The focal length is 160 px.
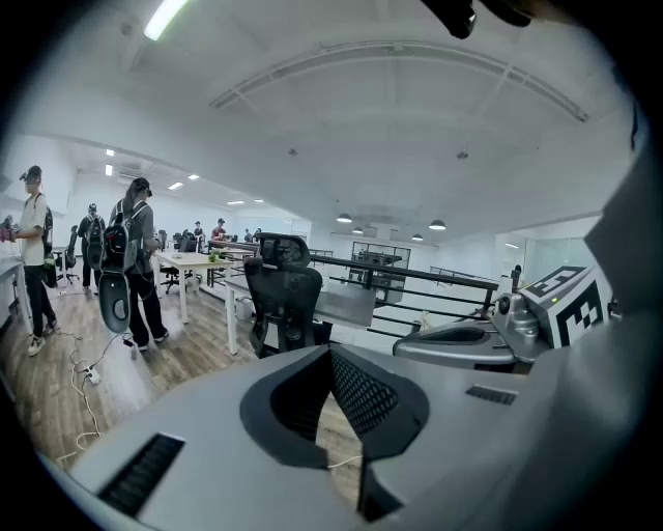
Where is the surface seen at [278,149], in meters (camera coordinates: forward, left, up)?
(2.669, 1.086, 2.354)

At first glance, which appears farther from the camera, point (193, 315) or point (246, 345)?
point (193, 315)

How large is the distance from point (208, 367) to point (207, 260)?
1.396m

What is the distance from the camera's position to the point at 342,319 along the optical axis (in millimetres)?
853

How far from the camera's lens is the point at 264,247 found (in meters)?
0.733

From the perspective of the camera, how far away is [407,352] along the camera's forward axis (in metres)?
0.120

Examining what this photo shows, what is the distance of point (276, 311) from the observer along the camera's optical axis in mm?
921

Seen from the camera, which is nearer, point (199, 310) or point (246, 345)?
point (246, 345)

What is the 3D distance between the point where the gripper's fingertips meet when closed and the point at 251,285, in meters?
0.952

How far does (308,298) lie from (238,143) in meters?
3.153

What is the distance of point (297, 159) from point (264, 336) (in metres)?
3.441

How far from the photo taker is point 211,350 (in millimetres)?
1211

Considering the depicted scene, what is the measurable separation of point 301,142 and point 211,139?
162.8 cm

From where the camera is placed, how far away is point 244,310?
6.387 ft

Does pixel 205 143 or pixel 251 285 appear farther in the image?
pixel 205 143

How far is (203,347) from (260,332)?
0.930 meters

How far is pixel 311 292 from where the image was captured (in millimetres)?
794

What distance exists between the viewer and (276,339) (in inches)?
33.47

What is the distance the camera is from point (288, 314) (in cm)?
90.0

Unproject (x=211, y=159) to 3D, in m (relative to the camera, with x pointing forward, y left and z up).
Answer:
(1.917, 1.988, 1.765)

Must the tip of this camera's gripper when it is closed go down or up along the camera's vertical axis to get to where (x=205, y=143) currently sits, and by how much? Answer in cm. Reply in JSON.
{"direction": "up", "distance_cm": 199.3}

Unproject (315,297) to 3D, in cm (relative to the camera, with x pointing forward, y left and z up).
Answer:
(80.4, 8.4, -16.8)

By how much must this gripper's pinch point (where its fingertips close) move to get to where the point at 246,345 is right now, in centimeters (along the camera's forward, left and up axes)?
(131.7, 91.3, -80.3)

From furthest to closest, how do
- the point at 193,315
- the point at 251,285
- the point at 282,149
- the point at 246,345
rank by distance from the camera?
the point at 282,149, the point at 193,315, the point at 246,345, the point at 251,285

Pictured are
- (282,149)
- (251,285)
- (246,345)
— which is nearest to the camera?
(251,285)

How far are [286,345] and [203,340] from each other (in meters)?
1.212
